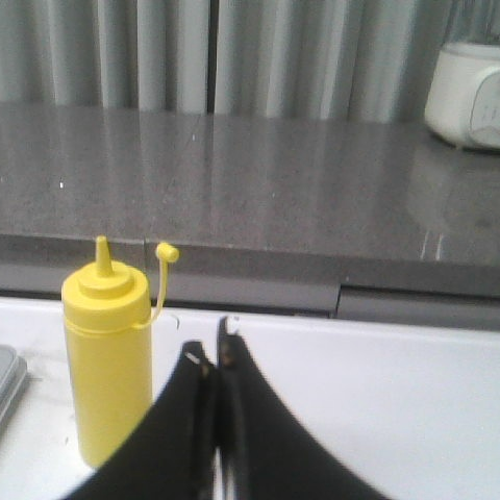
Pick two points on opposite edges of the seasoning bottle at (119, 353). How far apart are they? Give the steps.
Actual size ≈ 6.4 cm
Endpoints: (65, 343), (151, 359)
Size in the image = sqrt((151 - 65)^2 + (359 - 343)^2) = 87 px
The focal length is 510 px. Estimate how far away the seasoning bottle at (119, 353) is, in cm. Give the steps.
Distance = focal length * actual size / size in the image = 510 * 6.4 / 87 = 37.5 cm
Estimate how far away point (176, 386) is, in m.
0.090
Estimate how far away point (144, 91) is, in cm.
113.6
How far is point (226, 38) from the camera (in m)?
1.069
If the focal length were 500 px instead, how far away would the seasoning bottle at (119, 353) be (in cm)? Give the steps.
Distance = focal length * actual size / size in the image = 500 * 6.4 / 87 = 36.8 cm
